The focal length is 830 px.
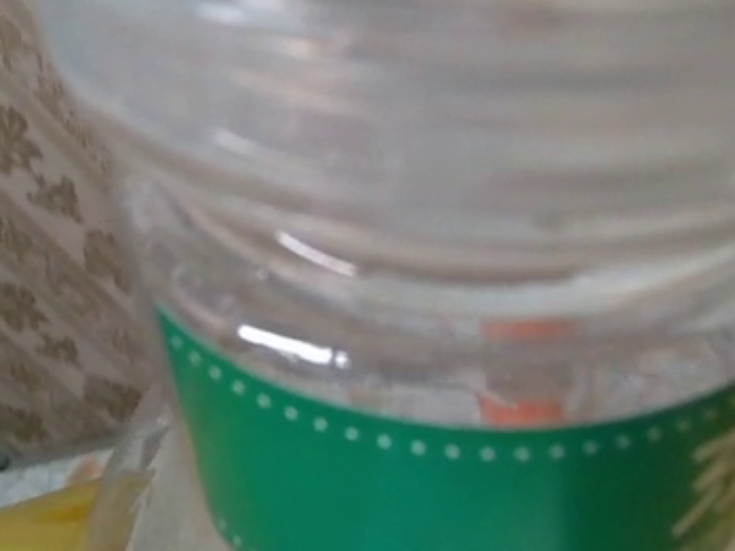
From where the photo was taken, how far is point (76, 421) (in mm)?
841

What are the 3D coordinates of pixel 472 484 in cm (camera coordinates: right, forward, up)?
(0.6, 4.5, -1.1)

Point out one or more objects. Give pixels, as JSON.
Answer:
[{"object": "clear green-label bottle", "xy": [466, 232]}]

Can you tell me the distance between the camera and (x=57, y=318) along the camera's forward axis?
0.724m

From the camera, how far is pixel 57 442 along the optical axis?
33.98 inches

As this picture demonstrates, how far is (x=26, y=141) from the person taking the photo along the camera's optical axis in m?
0.579

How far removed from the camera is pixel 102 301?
27.29 inches

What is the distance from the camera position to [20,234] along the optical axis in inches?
25.71

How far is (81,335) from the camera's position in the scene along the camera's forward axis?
2.409 feet

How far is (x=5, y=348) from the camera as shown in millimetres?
775
